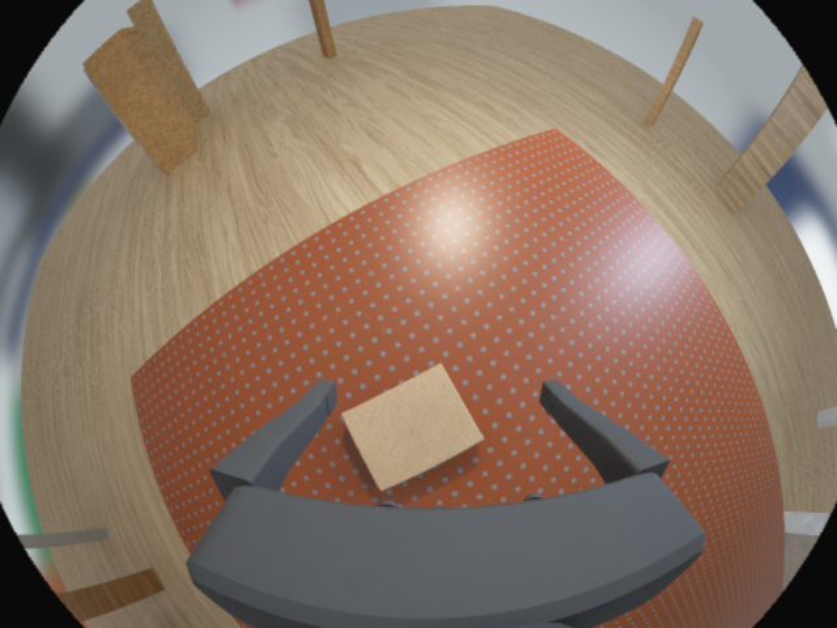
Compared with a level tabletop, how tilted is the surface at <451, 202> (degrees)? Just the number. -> 0
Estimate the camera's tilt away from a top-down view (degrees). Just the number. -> 20
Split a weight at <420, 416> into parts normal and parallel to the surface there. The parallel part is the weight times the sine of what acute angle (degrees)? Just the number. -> 0
